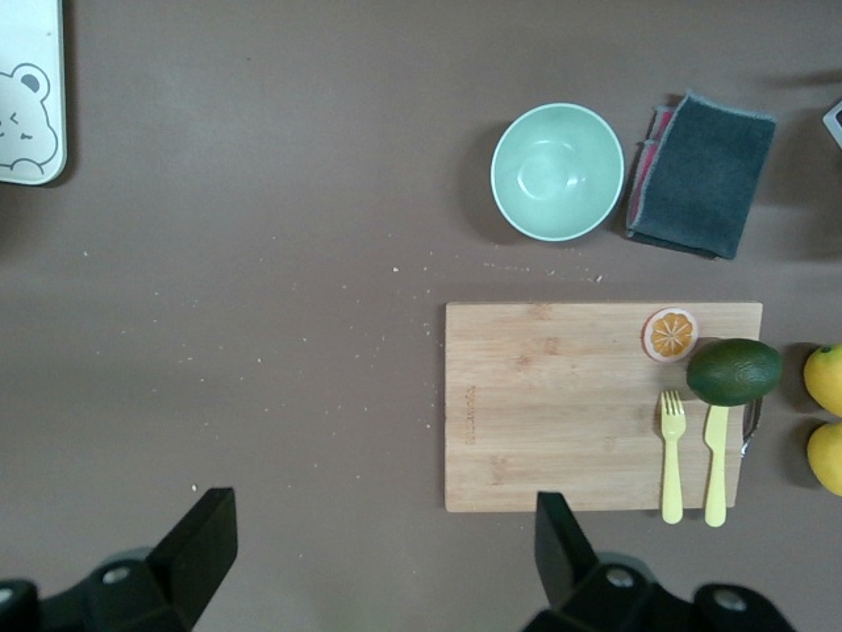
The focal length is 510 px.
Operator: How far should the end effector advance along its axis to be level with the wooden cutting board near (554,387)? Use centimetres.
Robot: Around 37.0 centimetres forward.
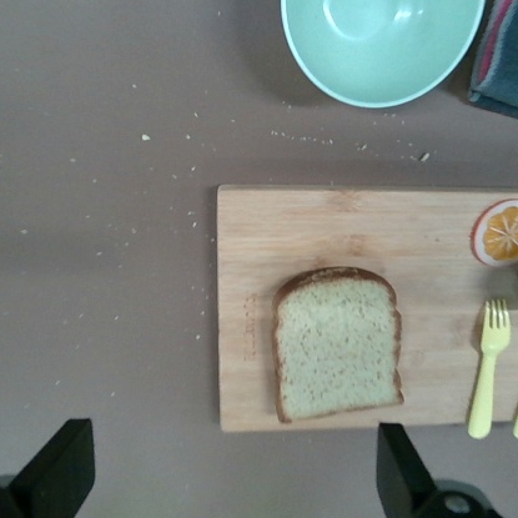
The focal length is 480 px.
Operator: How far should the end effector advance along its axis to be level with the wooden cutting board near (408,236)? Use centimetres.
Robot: Around 23.0 centimetres forward.
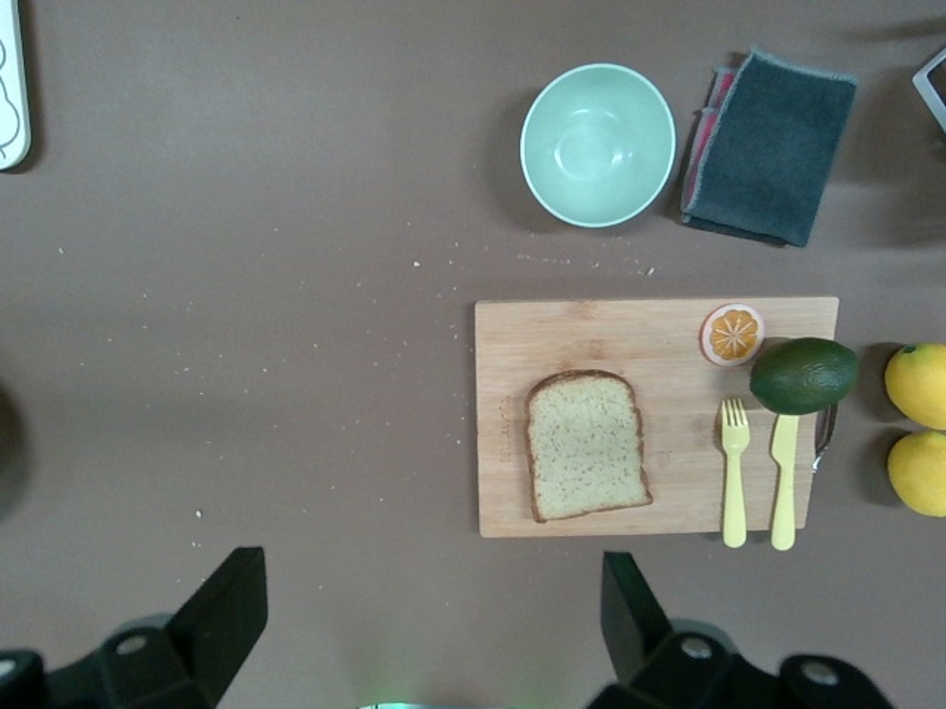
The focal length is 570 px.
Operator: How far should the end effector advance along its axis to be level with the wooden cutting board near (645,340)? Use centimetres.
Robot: Around 36.3 centimetres forward.
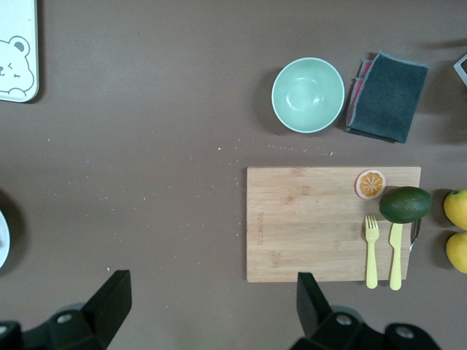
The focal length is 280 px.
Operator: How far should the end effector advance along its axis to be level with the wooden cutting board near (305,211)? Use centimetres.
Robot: Around 37.5 centimetres forward.
